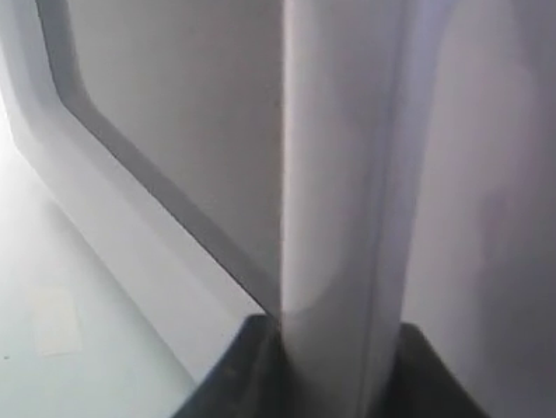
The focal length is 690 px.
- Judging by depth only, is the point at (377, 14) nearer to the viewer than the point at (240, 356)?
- Yes
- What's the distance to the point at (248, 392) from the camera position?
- 9.1 cm or so.
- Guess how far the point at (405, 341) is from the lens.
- Roughly 10.7 cm from the viewpoint.
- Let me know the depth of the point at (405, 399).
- I'd estimate 9.2 cm.
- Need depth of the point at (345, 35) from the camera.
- It's 8.1 cm away.
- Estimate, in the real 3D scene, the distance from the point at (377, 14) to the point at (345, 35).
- Close to 0.4 cm.
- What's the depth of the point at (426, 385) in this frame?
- The depth is 9.2 cm.
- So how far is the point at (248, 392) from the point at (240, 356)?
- Approximately 1.0 cm.
